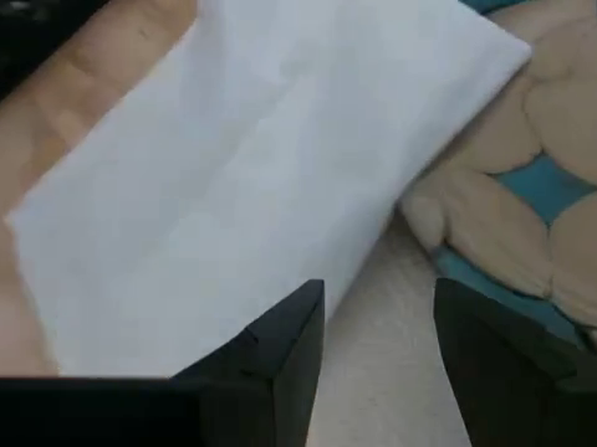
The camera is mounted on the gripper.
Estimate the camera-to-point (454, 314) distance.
Point (454, 314) sits about 0.09m away.
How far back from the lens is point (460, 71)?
0.17m, roughly.
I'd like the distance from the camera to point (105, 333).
Looks like 0.21m.
